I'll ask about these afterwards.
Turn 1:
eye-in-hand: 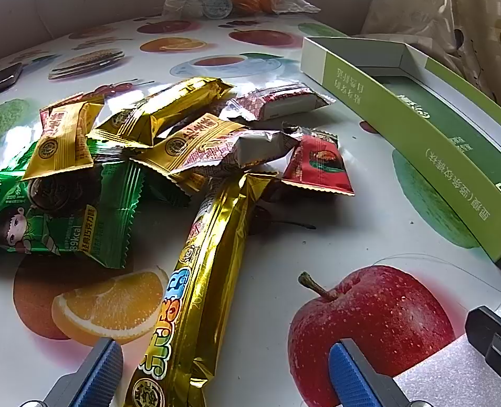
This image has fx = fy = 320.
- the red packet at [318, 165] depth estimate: 0.173 meters
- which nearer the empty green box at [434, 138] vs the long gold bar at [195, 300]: The long gold bar
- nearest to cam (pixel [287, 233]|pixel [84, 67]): Pixel [287, 233]
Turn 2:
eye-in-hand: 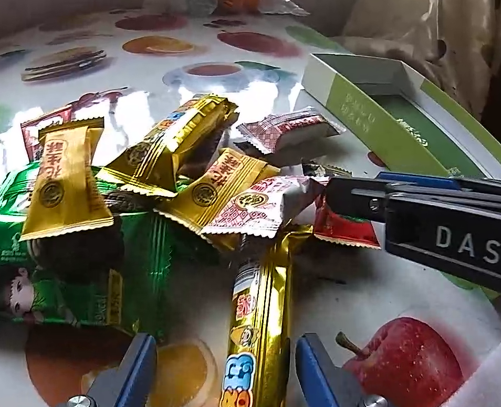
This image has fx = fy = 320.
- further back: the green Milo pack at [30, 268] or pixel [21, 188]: Pixel [21, 188]
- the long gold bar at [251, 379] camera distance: 0.095 meters
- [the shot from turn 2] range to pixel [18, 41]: 0.333 meters
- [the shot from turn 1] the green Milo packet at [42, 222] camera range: 0.131 meters
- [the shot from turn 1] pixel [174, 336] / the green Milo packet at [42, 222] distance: 0.091 meters
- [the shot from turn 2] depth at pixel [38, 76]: 0.255 meters
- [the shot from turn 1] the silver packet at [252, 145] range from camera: 0.153 meters
